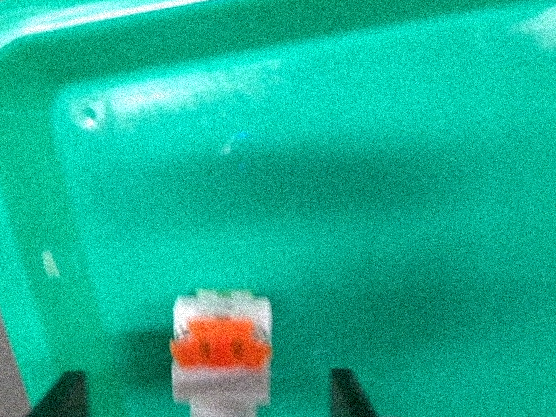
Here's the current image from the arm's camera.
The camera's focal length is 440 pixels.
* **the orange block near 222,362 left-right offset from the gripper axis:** 0.005 m to the right.
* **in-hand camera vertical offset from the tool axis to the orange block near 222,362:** 0.016 m up.
